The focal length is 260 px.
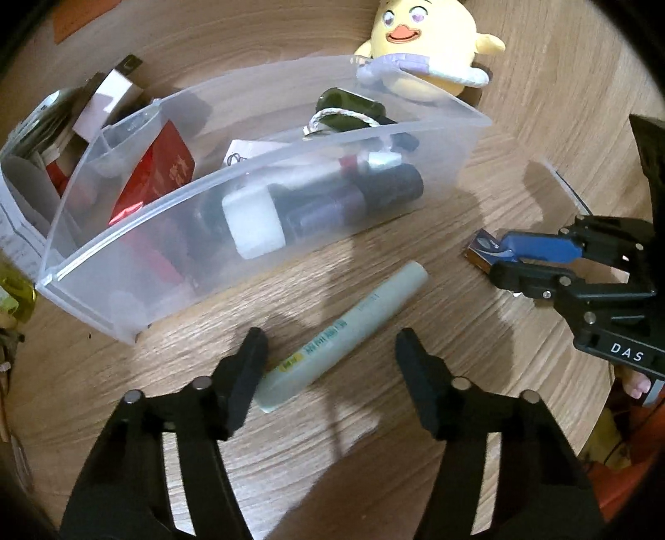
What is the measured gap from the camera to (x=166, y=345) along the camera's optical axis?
11.9 cm

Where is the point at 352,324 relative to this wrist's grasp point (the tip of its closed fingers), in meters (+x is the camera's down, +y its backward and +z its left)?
(-0.009, 0.014, -0.010)

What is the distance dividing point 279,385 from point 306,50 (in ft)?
1.266

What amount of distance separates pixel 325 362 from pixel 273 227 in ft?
0.217

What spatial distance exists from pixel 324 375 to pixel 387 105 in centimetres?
22.2

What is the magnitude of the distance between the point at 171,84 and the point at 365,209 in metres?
0.294

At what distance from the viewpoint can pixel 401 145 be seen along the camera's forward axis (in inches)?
4.25

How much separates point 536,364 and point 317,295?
144 millimetres

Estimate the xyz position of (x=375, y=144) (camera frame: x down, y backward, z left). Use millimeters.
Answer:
(-54, -100, -19)

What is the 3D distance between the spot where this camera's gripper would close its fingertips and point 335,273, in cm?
3.5

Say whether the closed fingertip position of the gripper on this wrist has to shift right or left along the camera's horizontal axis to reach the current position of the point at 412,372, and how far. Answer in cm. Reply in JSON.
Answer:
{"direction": "right", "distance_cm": 3.2}

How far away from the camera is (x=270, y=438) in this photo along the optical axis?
98mm

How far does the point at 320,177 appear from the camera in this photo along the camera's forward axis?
104mm

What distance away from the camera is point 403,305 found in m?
0.134

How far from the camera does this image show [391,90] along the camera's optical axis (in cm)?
18.0

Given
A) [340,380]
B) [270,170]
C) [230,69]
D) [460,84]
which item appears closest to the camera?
[270,170]

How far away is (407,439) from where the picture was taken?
0.098 metres

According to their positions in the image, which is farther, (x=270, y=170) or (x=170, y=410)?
(x=270, y=170)

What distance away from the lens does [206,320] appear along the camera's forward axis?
5.07 inches

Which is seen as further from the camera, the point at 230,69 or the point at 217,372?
the point at 230,69

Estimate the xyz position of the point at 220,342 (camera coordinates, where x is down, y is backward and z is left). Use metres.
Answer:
(0.039, -0.123, 0.059)

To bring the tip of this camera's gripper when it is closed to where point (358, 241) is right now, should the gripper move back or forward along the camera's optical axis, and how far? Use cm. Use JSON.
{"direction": "forward", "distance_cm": 2.7}

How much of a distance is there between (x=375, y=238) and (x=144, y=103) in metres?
0.288

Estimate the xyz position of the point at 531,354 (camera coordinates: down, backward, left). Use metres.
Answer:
(0.053, -0.115, -0.124)

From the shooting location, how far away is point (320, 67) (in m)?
0.185

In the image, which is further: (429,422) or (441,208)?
(441,208)

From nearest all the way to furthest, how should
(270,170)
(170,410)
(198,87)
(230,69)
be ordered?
(170,410)
(270,170)
(198,87)
(230,69)
